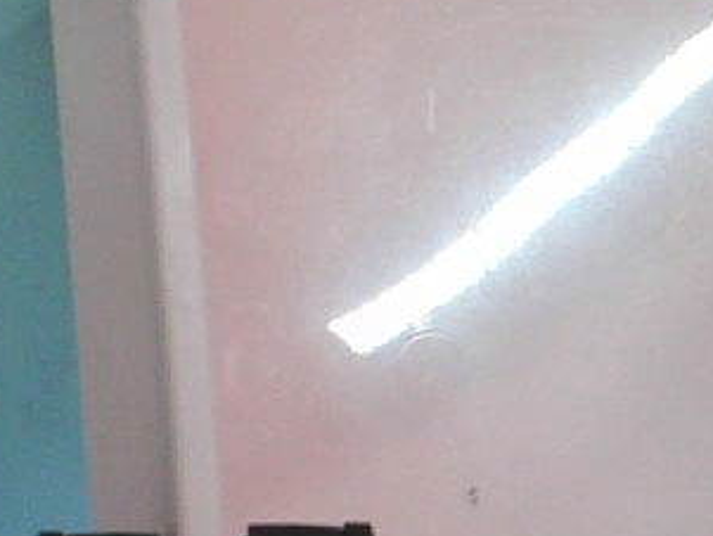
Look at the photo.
[request] Estimate the distance from the camera to point (335, 411). Give it in cm.
[reply] 19.9 cm.
[request] Is point (138, 413) or is point (534, 326) the farther one from the camera?
[reply] Point (534, 326) is more distant.
[request] Give me the depth of point (617, 29). Give it in cm.
[reply] That's 21.9 cm.
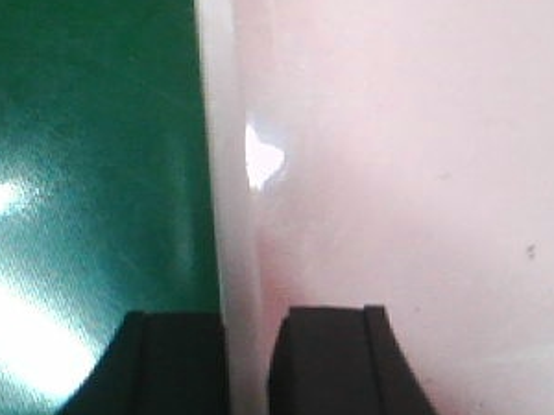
[request] Estimate the distance from the camera to point (438, 196). Give it in cm.
[reply] 21.5 cm.
[request] Is point (433, 190) or is point (82, 43) the farther one from the camera?
[reply] Point (82, 43) is more distant.
[request] Give me the depth of point (324, 124). Give it in cm.
[reply] That's 21.4 cm.
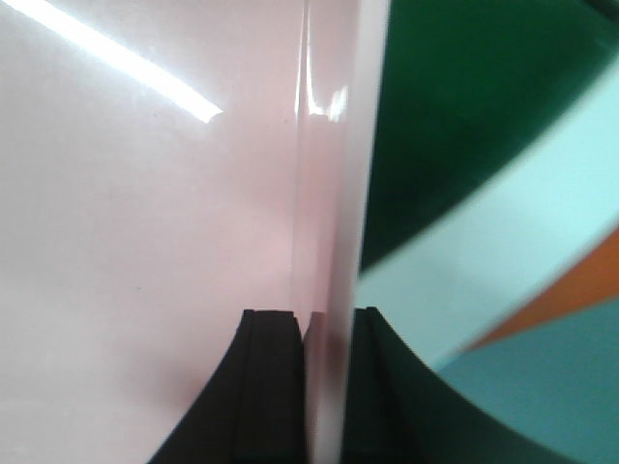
[request] Estimate the distance from the camera to point (283, 120). Give it in cm.
[reply] 19.4 cm.
[request] Is point (385, 67) or is point (111, 412) the farther one from the camera?
[reply] Point (385, 67) is more distant.
[request] Give me the depth of point (249, 395). Give it in cm.
[reply] That's 7.9 cm.
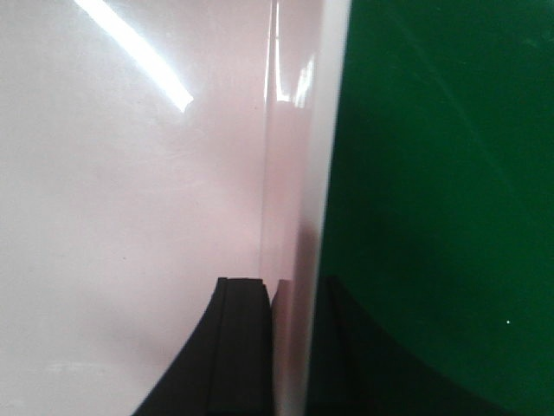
[request] Estimate the distance from the camera to point (19, 236). Give it in cm.
[reply] 17.6 cm.
[request] Is point (398, 263) or is point (222, 89) the farther one from the camera?
[reply] Point (398, 263) is more distant.
[request] Give me the depth of point (482, 197). Give it in cm.
[reply] That's 28.3 cm.
